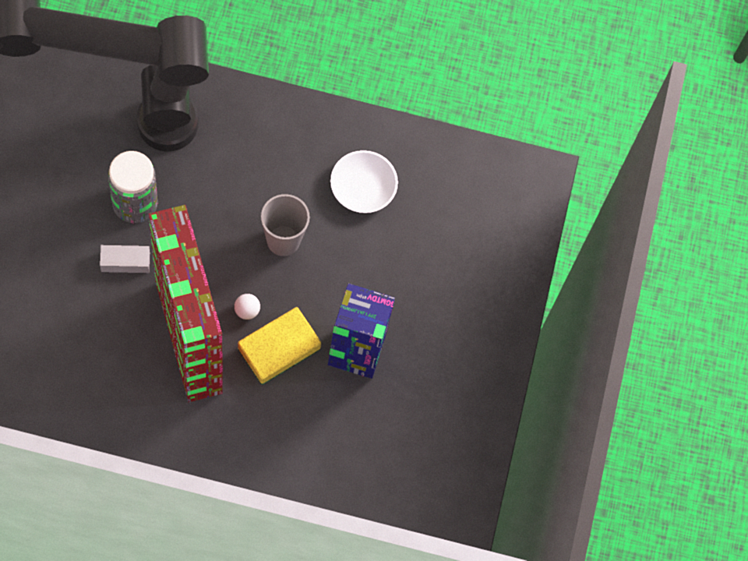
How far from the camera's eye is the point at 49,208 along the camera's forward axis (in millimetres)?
3024

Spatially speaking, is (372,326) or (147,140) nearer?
(372,326)

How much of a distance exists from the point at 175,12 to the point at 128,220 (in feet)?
4.270

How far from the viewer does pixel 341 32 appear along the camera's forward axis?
13.865 ft

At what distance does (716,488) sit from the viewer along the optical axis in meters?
3.934

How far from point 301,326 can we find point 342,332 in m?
0.164

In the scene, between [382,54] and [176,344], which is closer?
[176,344]

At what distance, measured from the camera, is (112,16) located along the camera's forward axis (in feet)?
13.774

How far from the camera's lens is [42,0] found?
4199 mm

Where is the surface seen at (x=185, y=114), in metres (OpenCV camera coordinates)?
(-0.292, -0.259, 2.959)

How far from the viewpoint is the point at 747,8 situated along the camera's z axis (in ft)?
14.178

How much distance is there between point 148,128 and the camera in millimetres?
3045

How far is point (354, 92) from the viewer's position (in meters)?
4.179

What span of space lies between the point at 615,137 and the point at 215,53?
0.900 meters

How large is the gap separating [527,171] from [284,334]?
496 mm

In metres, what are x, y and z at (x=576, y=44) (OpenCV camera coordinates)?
(0.452, -0.527, 4.258)

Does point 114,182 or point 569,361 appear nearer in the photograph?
point 114,182
